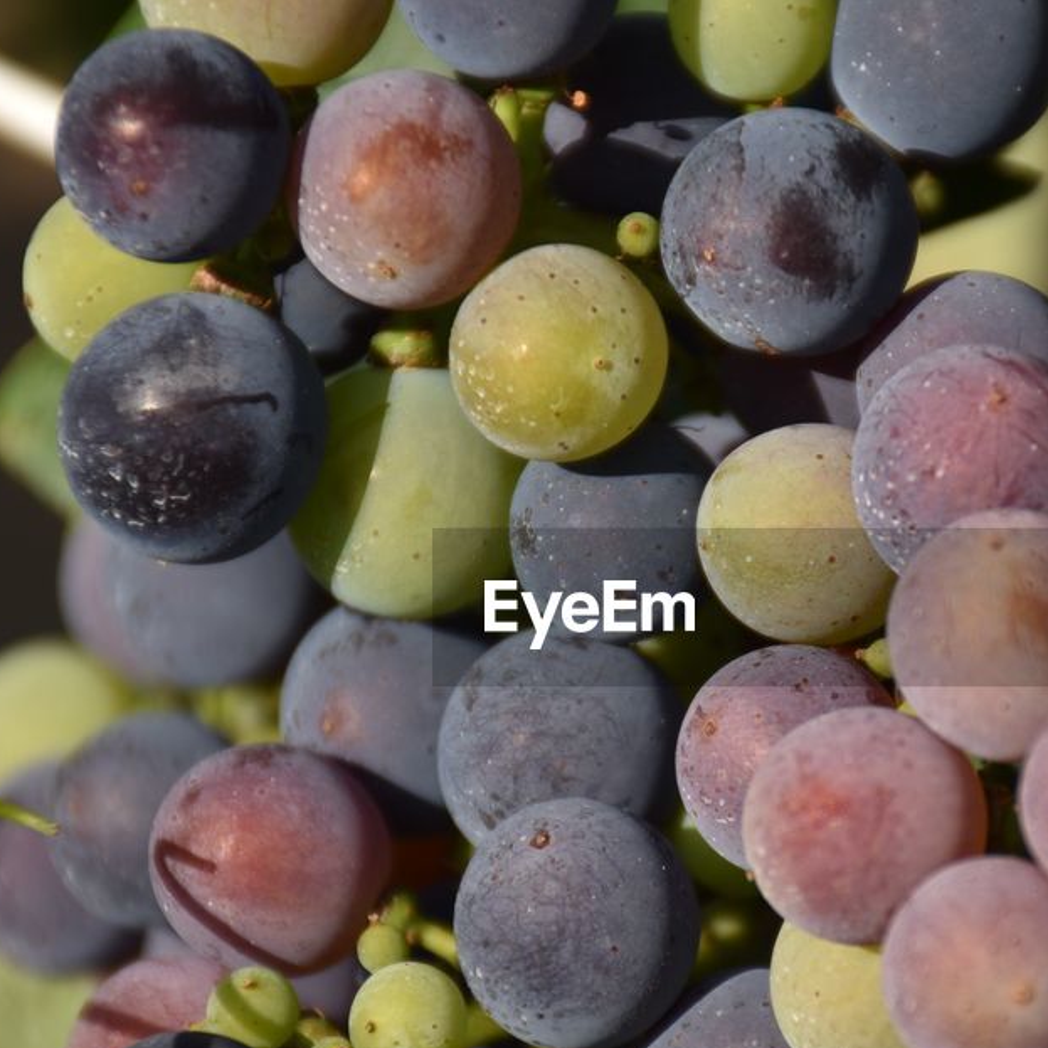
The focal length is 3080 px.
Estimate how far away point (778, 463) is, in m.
0.158
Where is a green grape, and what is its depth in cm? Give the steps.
Pixel: (406, 497)
Opposite edges: (396, 370), (416, 619)
Apparent span = sqrt((416 - 396)^2 + (619 - 370)^2) = 250 px
Physical span ≈ 1.4 cm
Depth = focal length * physical span / apparent span = 3080 * 1.4 / 250 = 17.2 cm
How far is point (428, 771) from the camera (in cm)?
17.0
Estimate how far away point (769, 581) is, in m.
0.157
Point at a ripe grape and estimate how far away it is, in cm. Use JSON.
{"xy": [1006, 628], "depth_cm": 14.4}
